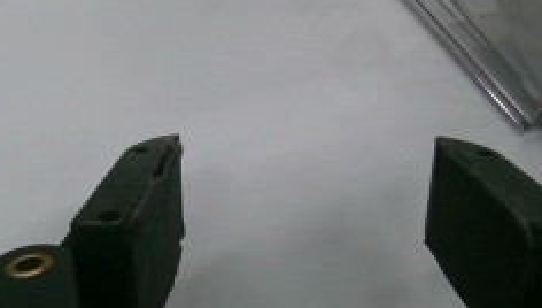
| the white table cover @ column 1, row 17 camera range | 16.5 centimeters. |
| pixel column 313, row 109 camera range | 14.8 centimeters. |
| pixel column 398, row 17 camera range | 17.3 centimeters. |
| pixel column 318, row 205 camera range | 12.9 centimeters. |
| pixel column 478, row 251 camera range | 7.9 centimeters. |
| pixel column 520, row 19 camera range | 13.9 centimeters. |
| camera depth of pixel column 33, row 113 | 14.3 centimeters. |
